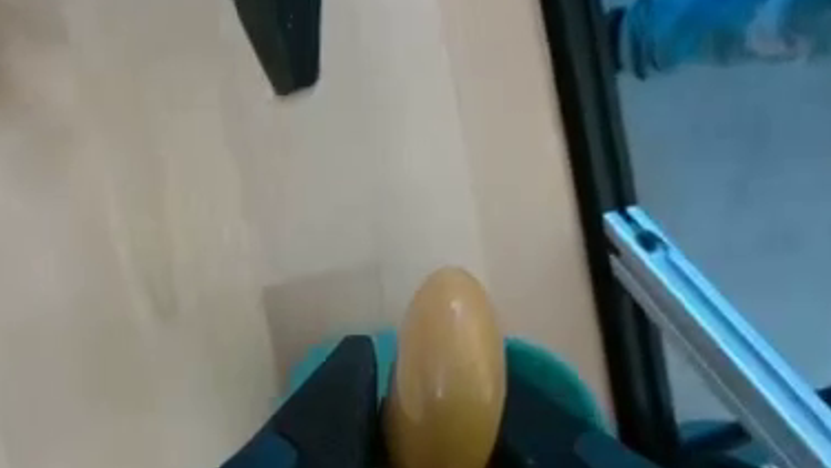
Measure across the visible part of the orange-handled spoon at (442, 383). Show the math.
Physical size ~ 1.2 cm
Edge pixels: (392, 375), (503, 394)
Size in pixels = sqrt((503 - 392)**2 + (394 - 375)**2) = 113 px
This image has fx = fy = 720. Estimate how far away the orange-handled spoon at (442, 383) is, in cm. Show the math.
Depth = focal length * physical size / size in pixels = 720 * 1.2 / 113 = 7.6 cm
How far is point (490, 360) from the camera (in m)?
0.076
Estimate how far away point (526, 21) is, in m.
0.324
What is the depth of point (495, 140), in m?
0.317
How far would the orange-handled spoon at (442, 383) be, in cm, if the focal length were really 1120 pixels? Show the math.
Depth = focal length * physical size / size in pixels = 1120 * 1.2 / 113 = 11.9 cm
